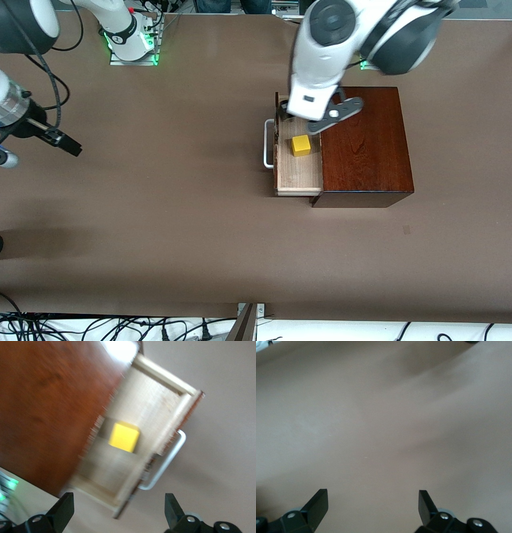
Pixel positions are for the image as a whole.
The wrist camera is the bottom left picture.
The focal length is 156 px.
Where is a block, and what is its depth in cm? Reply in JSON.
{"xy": [124, 437], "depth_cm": 32.5}
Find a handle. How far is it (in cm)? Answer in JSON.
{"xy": [167, 461], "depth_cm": 35.0}
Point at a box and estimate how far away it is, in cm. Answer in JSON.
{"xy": [44, 400], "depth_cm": 28.0}
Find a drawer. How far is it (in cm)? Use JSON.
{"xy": [100, 473], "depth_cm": 39.8}
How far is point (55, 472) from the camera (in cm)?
31.3
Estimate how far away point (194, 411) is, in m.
0.454
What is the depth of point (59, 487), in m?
0.320
